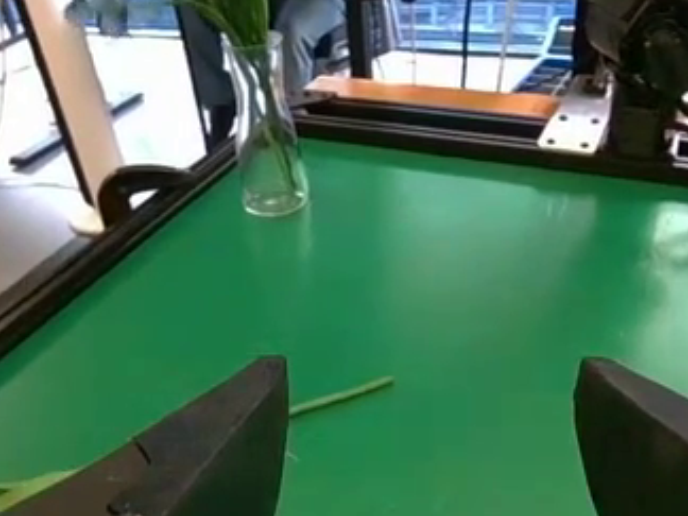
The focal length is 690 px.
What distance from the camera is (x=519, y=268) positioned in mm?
494

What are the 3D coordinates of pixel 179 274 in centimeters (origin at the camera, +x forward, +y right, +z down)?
(52.4, -12.3, 1.3)

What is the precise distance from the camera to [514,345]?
1.404ft

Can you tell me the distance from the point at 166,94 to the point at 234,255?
299.2 centimetres

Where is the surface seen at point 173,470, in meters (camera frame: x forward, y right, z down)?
(0.068, -0.017, 0.021)

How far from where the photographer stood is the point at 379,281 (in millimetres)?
497

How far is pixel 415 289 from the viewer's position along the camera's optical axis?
48.4cm

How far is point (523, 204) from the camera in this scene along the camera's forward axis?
56.8cm

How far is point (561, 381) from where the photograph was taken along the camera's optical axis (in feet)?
1.306

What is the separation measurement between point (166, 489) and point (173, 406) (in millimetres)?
363

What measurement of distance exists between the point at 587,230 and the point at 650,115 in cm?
12.6

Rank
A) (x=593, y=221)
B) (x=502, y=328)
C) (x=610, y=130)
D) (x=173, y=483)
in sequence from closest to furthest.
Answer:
(x=173, y=483)
(x=502, y=328)
(x=593, y=221)
(x=610, y=130)

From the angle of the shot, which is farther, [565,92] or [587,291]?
[565,92]

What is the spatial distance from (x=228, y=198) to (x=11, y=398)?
25.6 cm

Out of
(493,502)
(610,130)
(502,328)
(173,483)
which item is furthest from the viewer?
(610,130)

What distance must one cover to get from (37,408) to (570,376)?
12.60 inches

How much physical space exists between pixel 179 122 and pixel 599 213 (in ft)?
8.928

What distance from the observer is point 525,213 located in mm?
555

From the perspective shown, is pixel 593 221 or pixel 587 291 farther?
pixel 593 221

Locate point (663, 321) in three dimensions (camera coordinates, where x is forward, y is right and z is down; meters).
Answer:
(0.434, 0.207, 0.041)

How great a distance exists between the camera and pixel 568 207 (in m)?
0.558

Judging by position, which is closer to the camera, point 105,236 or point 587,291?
point 587,291

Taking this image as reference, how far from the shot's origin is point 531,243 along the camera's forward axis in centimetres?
51.9
